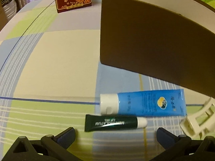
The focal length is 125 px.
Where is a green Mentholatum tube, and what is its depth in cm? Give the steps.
Location: (114, 124)
Edges: (84, 123), (147, 123)
Span in pixels = 147 − 84 = 63 px
Physical span ≈ 8.3 cm
Depth = focal length × physical span / span in pixels = 125 × 8.3 / 63 = 16.5 cm
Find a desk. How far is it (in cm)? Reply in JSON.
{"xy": [50, 61], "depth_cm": 19.7}
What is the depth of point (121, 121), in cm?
15.8
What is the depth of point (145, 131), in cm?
16.7
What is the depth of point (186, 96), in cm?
19.8
